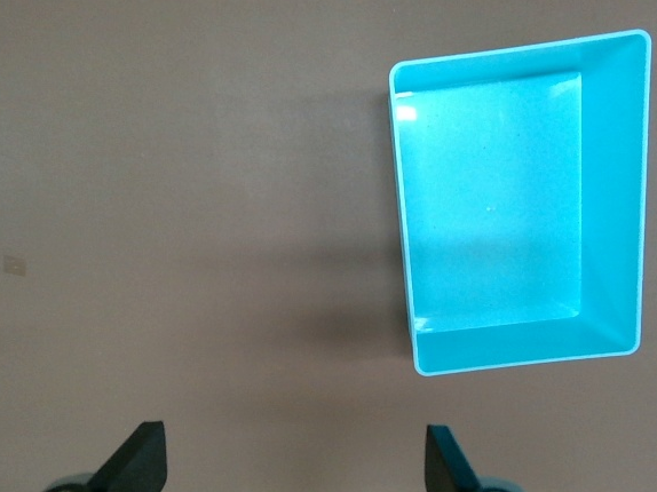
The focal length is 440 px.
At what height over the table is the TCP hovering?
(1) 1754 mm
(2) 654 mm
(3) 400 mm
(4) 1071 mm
(3) 400 mm
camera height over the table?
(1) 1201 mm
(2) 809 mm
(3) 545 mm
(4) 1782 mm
(3) 545 mm
